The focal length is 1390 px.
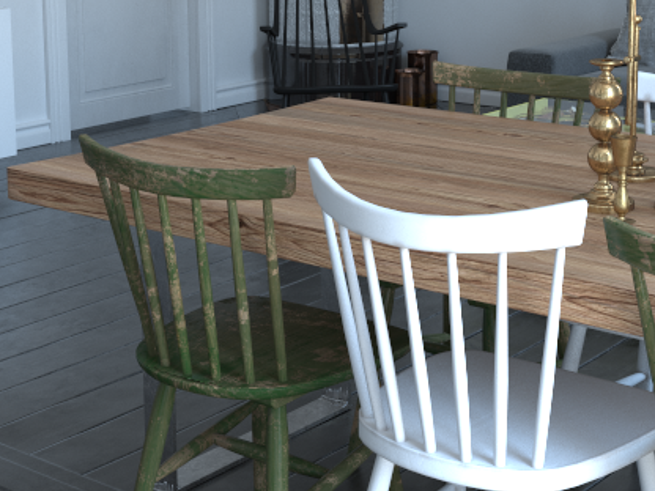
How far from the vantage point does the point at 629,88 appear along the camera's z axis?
8.17ft

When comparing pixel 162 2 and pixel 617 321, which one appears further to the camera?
pixel 162 2

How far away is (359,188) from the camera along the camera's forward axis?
2.46 m

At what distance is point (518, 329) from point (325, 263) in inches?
72.6

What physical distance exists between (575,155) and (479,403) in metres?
0.70

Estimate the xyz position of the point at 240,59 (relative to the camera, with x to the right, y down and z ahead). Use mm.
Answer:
(-480, -1024, 7545)

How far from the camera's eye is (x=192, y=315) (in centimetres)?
264

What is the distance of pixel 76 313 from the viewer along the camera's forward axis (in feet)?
13.3

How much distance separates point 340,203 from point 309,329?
0.63 meters

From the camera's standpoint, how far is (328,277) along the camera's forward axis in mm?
3311

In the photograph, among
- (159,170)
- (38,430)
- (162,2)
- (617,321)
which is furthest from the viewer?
(162,2)

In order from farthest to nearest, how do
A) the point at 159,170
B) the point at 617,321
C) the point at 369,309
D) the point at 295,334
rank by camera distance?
the point at 369,309, the point at 295,334, the point at 159,170, the point at 617,321

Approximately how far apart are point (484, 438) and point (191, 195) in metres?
0.58

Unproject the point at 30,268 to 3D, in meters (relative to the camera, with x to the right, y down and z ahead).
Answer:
(-0.97, 0.07, 4.51)

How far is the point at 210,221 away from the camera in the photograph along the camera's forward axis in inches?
91.2

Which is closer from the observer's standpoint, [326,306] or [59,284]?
[326,306]

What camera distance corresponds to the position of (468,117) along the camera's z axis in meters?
3.12

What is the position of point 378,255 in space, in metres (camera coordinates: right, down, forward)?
(0.08, 0.01, 2.12)

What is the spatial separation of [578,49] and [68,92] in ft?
7.85

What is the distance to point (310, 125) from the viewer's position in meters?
3.06

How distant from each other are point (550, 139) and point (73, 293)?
74.3 inches

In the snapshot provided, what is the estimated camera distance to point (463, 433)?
1.99 meters

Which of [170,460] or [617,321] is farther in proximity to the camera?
[170,460]
